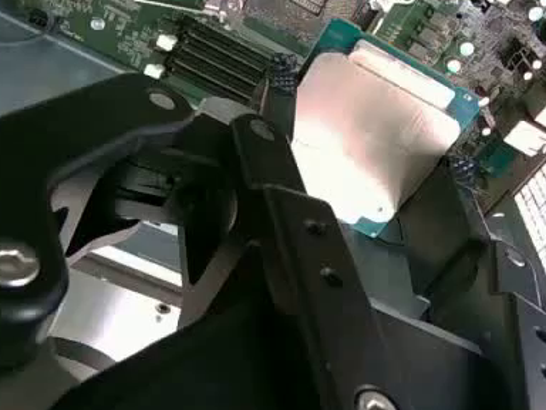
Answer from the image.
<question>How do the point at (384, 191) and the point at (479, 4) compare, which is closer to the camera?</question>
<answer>the point at (384, 191)</answer>
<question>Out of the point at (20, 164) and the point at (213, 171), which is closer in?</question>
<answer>the point at (20, 164)</answer>
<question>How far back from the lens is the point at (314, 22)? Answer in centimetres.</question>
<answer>31.3 centimeters</answer>
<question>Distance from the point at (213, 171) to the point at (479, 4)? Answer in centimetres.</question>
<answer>24.1 centimeters</answer>
